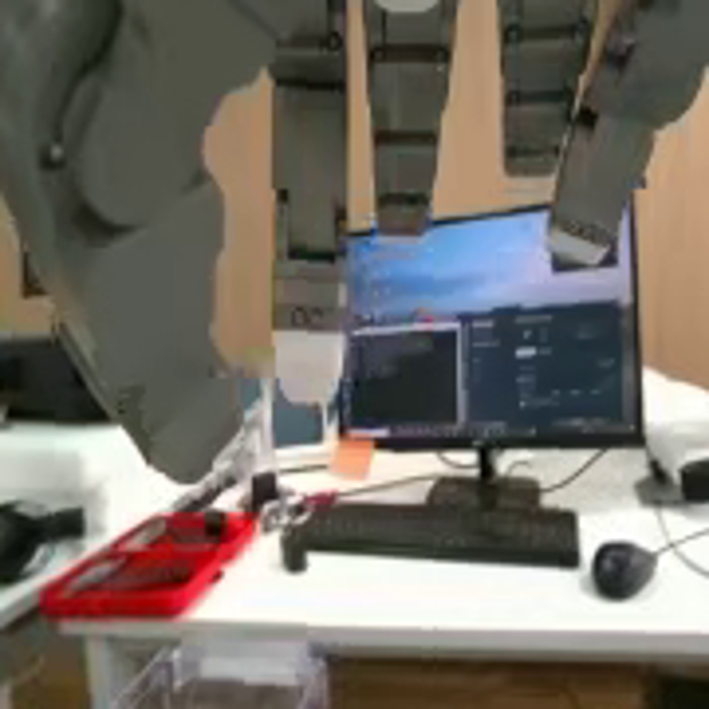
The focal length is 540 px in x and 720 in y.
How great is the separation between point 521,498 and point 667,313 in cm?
168.6

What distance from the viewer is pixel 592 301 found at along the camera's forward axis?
2.942 ft

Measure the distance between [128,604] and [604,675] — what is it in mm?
1678

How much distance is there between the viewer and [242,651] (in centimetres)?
32.2

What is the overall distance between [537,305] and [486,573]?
387 millimetres

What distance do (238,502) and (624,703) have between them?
1350 millimetres

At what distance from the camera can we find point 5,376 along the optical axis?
1425 millimetres

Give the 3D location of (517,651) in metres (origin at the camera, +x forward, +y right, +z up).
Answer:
(0.582, 0.181, -0.249)

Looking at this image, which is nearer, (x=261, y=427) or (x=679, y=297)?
(x=261, y=427)

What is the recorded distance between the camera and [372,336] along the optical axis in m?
1.04

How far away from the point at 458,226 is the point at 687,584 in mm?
574

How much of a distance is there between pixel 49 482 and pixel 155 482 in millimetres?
199

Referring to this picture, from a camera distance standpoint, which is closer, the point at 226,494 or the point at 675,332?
the point at 226,494

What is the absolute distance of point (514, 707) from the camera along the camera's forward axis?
5.538 feet

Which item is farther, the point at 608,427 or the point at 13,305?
the point at 13,305

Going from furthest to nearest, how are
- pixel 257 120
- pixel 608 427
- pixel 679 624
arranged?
1. pixel 257 120
2. pixel 608 427
3. pixel 679 624

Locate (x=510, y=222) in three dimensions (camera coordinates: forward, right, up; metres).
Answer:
(0.960, 0.279, 0.178)

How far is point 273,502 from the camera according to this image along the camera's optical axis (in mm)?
1021

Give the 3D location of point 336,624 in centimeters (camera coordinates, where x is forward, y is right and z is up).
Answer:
(62.9, -2.1, -24.0)

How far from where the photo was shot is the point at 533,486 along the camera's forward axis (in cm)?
97.0

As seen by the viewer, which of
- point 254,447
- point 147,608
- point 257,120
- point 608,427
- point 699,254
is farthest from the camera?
point 257,120

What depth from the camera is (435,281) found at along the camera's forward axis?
1.00m

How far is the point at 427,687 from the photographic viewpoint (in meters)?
1.85
